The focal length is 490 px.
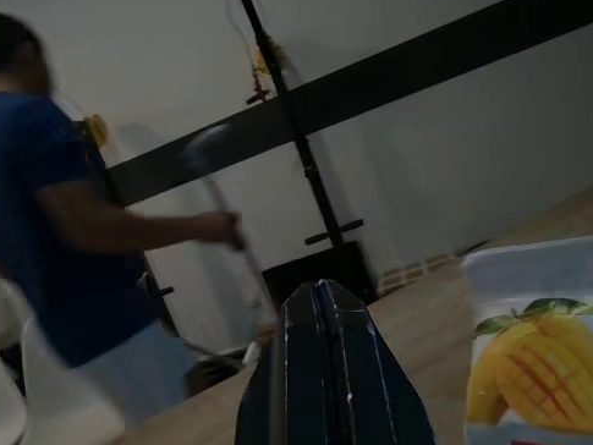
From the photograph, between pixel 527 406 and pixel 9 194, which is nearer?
pixel 527 406

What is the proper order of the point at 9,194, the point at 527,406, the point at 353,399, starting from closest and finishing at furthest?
the point at 353,399, the point at 527,406, the point at 9,194

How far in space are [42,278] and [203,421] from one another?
554 mm

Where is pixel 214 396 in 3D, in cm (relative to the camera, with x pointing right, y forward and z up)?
(-10.8, 62.7, -23.2)

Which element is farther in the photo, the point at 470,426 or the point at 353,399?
the point at 470,426

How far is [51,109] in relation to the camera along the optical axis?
0.942 m

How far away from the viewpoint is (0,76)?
101.9 centimetres

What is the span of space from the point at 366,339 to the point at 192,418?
573 mm

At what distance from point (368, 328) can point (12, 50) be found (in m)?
1.201

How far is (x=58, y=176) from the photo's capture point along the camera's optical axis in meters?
0.898

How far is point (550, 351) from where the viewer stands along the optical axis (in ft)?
0.513

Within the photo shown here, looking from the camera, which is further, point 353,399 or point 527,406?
point 527,406

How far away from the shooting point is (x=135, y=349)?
3.351 ft

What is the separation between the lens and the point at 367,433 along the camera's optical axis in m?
0.064

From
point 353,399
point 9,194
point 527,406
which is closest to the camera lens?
point 353,399

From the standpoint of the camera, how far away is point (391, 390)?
0.071 meters

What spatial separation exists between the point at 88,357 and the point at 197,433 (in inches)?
22.42

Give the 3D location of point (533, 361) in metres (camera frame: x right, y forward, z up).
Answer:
(0.078, 0.158, -0.046)

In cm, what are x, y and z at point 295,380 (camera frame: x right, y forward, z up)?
(0.0, 7.2, -2.4)

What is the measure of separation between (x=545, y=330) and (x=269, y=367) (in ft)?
0.395

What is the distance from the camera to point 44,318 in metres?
1.000

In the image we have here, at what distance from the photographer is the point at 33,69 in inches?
41.52
